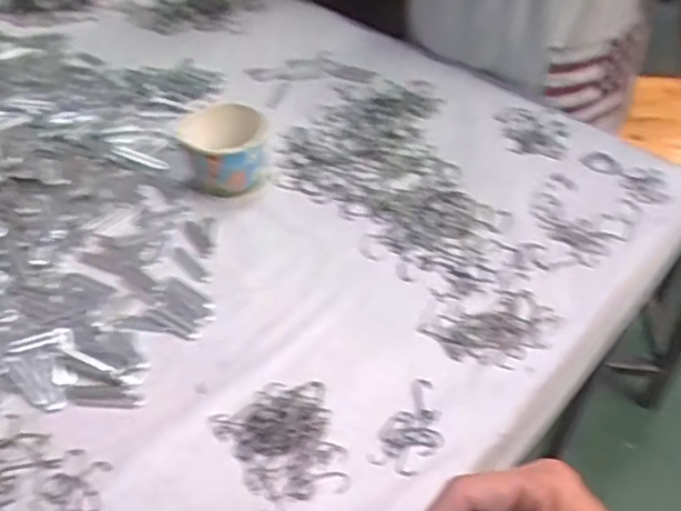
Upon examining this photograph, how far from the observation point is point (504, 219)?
2.318ft

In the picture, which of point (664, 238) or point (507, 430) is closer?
point (507, 430)

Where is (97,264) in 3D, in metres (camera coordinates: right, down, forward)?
(-0.246, 0.010, 0.665)

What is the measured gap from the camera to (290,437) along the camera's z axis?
524 mm

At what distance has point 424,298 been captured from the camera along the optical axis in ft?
2.06

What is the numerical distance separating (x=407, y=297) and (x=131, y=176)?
0.35 meters

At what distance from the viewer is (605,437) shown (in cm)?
142.4

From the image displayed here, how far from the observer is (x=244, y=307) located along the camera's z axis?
0.62m

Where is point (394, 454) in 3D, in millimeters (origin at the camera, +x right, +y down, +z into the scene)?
(42, 157, 519)

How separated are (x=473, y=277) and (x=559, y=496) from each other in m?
0.38

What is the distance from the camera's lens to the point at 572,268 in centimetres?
66.3

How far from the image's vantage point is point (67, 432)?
53.3 cm

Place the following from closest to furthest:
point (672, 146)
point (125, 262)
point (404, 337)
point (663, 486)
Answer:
point (404, 337), point (125, 262), point (672, 146), point (663, 486)

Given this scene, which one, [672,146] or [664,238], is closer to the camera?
[664,238]

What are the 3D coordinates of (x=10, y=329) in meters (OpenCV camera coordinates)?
(-0.302, 0.068, 0.604)

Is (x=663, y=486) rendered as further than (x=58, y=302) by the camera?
Yes

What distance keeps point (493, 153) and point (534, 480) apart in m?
0.56

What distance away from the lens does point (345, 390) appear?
1.831ft

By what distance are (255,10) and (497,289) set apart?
2.027 feet

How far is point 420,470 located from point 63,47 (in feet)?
2.65

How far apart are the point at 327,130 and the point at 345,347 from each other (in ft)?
1.11

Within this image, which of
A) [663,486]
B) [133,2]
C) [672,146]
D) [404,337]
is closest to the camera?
[404,337]

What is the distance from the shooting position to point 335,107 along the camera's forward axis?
2.823 ft
